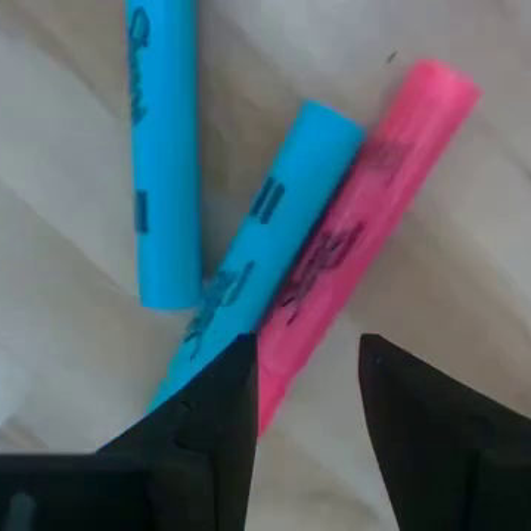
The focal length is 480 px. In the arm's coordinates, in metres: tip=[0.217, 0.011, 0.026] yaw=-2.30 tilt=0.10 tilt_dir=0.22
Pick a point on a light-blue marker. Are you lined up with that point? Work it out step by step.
Light-blue marker: pixel (261, 250)
Going straight down, the gripper lands at: (309, 308)
Offset right in the image ~ -0.013 m
Offset up in the image ~ 0.016 m
Image right, in the arm's axes = (cos(yaw), sin(yaw)) = (cos(-2.30), sin(-2.30)) = (-0.666, -0.746)
Image up, in the arm's axes = (-sin(yaw), cos(yaw)) = (0.746, -0.666)
Move = offset right * image right + offset up * image up = -0.013 * (-0.666, -0.746) + 0.016 * (0.746, -0.666) = (0.021, -0.001) m
Goal = tip + move = (0.217, 0.011) + (0.021, -0.001) = (0.238, 0.010) m
Distance to move = sqrt(0.021**2 + (-0.001)**2) = 0.021 m
Lined up (within 0.02 m)? 0.021 >= 0.02, so no
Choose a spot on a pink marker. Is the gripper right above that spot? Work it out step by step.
Pink marker: pixel (357, 238)
Going straight down, the gripper lands at: (309, 308)
Offset right in the image ~ 0.012 m
Offset up in the image ~ 0.020 m
Image right, in the arm's axes = (cos(yaw), sin(yaw)) = (cos(-2.30), sin(-2.30)) = (-0.666, -0.746)
Image up, in the arm's axes = (-sin(yaw), cos(yaw)) = (0.746, -0.666)
Move = offset right * image right + offset up * image up = 0.012 * (-0.666, -0.746) + 0.020 * (0.746, -0.666) = (0.007, -0.022) m
Goal = tip + move = (0.217, 0.011) + (0.007, -0.022) = (0.224, -0.011) m
Distance to move = sqrt(0.007**2 + (-0.022)**2) = 0.023 m
Lined up (within 0.02 m)? 0.023 >= 0.02, so no
